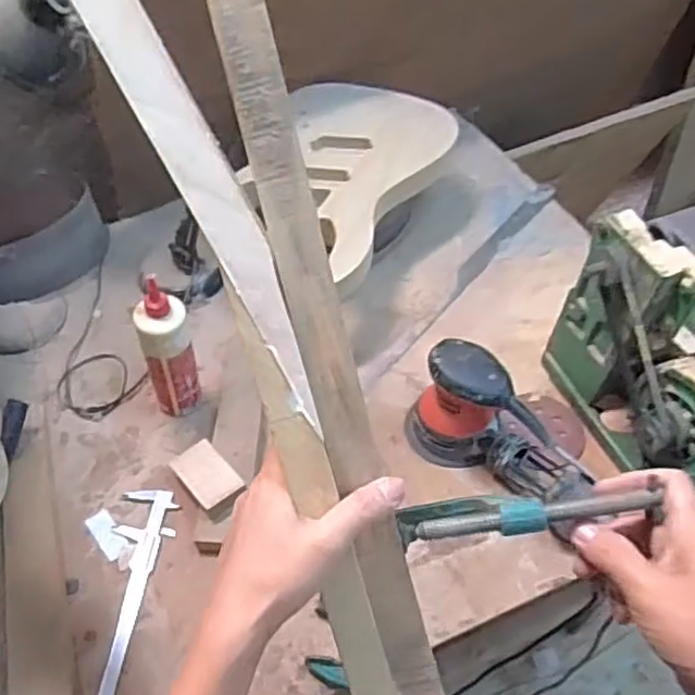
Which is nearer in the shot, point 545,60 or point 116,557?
point 116,557

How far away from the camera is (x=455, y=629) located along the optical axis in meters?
0.78

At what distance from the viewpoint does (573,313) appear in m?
0.94

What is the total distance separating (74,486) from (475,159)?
880 millimetres

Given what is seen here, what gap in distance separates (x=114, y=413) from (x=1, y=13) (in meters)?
0.52

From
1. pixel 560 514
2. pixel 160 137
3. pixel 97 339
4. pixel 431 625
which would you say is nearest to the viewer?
pixel 160 137

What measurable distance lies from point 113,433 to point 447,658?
0.73m

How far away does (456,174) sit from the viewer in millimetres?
1299

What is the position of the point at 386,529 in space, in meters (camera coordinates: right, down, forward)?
(0.023, 0.116, 0.427)

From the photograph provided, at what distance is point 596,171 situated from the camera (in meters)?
1.59

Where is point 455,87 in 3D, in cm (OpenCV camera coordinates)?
(18.4, -45.8, 140.5)

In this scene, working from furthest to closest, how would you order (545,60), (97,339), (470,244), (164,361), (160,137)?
1. (545,60)
2. (470,244)
3. (97,339)
4. (164,361)
5. (160,137)

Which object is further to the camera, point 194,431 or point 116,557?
point 194,431

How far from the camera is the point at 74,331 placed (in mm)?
1064

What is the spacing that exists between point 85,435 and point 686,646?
78.8 cm

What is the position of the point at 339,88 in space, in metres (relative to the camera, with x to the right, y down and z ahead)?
(-0.023, -0.400, 1.204)

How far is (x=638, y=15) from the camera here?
1.60 metres

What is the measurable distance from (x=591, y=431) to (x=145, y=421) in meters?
0.61

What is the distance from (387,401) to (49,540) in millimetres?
498

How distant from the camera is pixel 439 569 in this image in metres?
0.82

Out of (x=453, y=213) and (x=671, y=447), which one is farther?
(x=453, y=213)

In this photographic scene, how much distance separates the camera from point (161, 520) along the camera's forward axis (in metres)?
0.85

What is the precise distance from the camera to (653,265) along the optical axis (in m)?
0.78
